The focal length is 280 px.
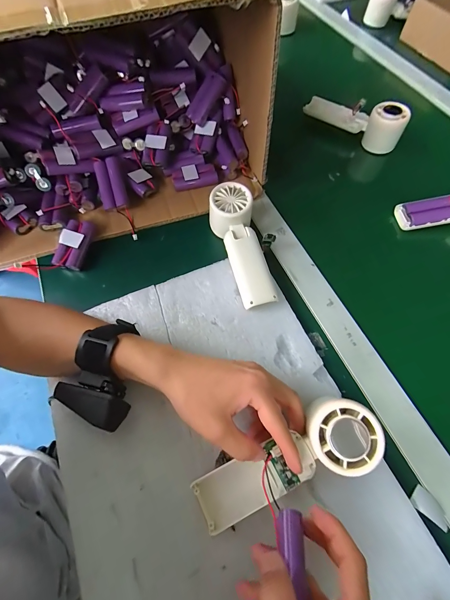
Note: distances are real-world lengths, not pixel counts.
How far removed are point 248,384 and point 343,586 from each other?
13.5cm

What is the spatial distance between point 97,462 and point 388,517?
10.44 inches

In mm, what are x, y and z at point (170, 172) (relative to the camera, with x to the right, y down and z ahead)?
(-83, -195, 433)

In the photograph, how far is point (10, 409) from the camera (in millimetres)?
965

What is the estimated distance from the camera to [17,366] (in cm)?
29.4

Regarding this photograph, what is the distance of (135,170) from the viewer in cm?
40.8

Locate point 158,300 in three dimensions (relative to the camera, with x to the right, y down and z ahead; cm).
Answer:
(-8.2, 0.1, 34.5)

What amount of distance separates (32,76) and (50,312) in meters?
0.348

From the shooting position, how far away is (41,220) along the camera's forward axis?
389mm

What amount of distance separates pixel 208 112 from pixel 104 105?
14.4cm

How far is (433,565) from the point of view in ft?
0.752

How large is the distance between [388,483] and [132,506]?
0.234 metres

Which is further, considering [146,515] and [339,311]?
[339,311]

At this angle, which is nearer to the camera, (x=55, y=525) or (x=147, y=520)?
(x=147, y=520)

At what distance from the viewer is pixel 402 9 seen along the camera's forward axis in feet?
2.083

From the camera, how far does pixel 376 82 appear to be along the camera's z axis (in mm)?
716

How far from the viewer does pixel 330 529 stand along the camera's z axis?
0.205 m

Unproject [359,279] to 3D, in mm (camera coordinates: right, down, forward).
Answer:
(222, -34, 466)

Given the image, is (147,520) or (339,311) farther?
(339,311)

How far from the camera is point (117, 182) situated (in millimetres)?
407

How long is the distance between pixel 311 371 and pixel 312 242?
21.5cm
